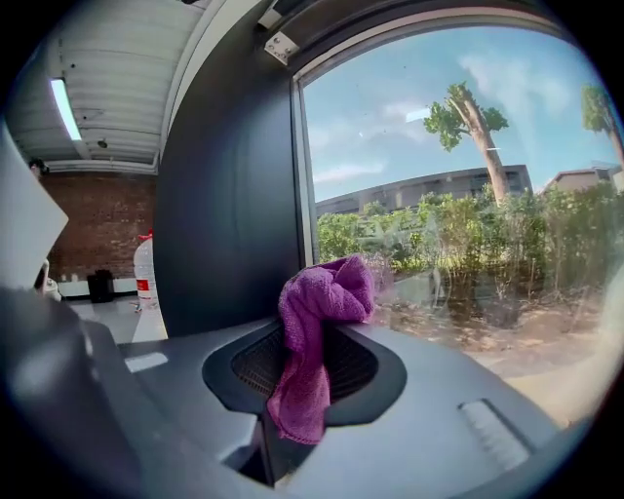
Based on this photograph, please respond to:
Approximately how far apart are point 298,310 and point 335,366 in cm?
4.7

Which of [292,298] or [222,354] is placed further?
[292,298]

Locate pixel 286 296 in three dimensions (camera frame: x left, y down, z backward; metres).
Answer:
(0.018, 0.037, -0.096)

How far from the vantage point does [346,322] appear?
0.290 ft

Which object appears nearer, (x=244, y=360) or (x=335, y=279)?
(x=244, y=360)

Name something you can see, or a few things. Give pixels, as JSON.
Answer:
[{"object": "glass", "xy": [468, 196]}]

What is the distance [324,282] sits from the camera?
9.4 cm

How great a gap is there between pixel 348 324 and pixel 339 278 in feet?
0.10

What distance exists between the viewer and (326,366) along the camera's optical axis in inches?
3.55

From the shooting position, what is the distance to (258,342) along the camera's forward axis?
0.212 ft

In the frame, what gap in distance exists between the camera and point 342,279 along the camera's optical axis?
0.331ft

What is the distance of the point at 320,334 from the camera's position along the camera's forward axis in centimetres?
9.0

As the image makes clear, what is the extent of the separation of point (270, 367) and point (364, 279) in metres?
0.09

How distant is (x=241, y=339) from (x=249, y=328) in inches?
0.54

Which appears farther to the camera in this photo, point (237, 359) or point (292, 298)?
point (292, 298)

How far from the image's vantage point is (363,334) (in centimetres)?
7.2

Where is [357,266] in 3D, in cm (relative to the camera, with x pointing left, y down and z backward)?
(-3.3, 1.7, -10.1)

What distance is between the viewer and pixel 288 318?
3.49 inches
